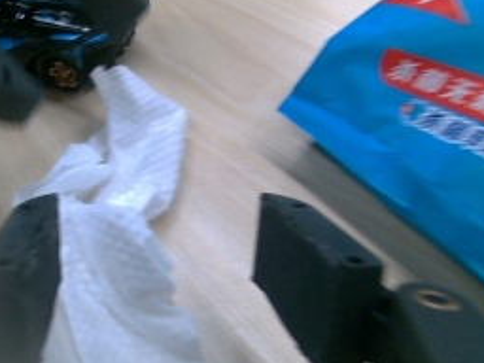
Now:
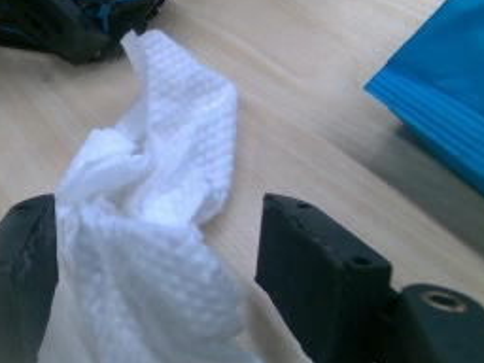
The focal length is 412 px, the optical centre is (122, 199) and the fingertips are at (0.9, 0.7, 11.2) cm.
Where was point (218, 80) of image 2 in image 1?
[171, 105]
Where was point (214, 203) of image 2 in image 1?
[161, 202]
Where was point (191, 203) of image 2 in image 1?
[141, 201]
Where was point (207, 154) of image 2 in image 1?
[157, 163]
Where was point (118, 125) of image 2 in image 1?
[89, 141]
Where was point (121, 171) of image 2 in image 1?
[89, 175]
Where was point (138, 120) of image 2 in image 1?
[105, 137]
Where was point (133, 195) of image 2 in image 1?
[97, 196]
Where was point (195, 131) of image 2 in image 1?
[148, 146]
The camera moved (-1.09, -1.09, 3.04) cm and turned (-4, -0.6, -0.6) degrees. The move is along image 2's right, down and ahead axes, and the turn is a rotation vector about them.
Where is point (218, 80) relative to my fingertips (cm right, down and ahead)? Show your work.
In image 1: (171, 105)
Lens distortion: small
With the camera's turn undone = (171, 105) rotated by (4, 0.6, 0.6) degrees = (177, 75)
Parallax in x = 177 - 218 = -41 px
Pixels from centre = 177 - 122 = 55 px
Depth = (focal length × move right - pixels from centre × move ahead) / parallax = (412 × (-1.09) - 55 × 3.04) / (-41) = (-449.08 - 167.2) / (-41) = -616.28 / (-41) = 15.0 cm
Right of the camera = (x - centre x) × depth / focal length = (218 - 122) × 15.0 / 412 = 3.5 cm
Down from the camera = (y - centre y) × depth / focal length = (80 - 199) × 15.0 / 412 = -4.3 cm
From the fingertips = (right, down, depth) - fingertips = (3.5, -4.3, 15.0) - (0.9, 0.7, 11.2) = (2.6, -5.0, 3.8) cm
If I closed now, would that point be between the fingertips? no
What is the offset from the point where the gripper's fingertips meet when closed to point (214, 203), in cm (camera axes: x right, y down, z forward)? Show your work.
In image 1: (161, 202)
Lens distortion: small
With the camera's turn undone = (161, 202) rotated by (4, 0.6, 0.6) degrees = (166, 174)
Parallax in x = 166 - 214 = -48 px
Pixels from centre = 166 - 122 = 44 px
Depth = (focal length × move right - pixels from centre × move ahead) / parallax = (412 × (-1.09) - 44 × 3.04) / (-48) = (-449.08 - 133.76) / (-48) = -582.84 / (-48) = 12.1 cm
Right of the camera = (x - centre x) × depth / focal length = (214 - 122) × 12.1 / 412 = 2.7 cm
Down from the camera = (y - centre y) × depth / focal length = (203 - 199) × 12.1 / 412 = 0.1 cm
From the fingertips = (right, down, depth) - fingertips = (2.7, 0.1, 12.1) - (0.9, 0.7, 11.2) = (1.8, -0.6, 0.9) cm
If I closed now, would that point be between the fingertips? maybe
